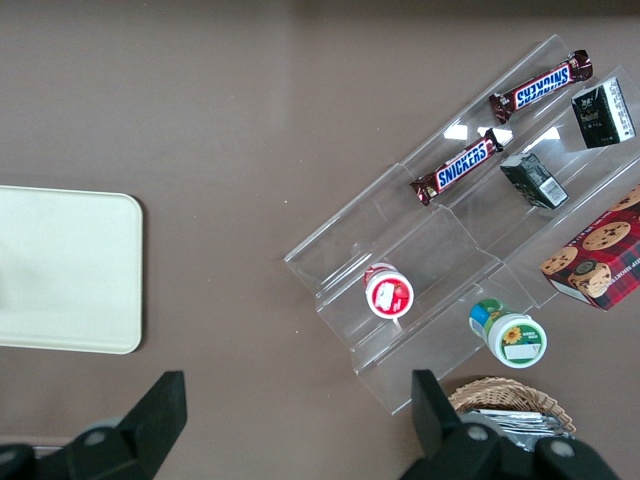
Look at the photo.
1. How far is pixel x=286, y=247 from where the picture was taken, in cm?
around 61.4 centimeters
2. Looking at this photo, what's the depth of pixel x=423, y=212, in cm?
around 59.8 centimeters
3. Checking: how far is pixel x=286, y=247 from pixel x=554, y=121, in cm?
around 42.7 centimeters
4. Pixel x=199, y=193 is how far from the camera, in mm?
around 609 millimeters
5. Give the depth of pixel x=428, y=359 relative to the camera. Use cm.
around 53.9 centimeters
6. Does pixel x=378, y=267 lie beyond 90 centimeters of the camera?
no
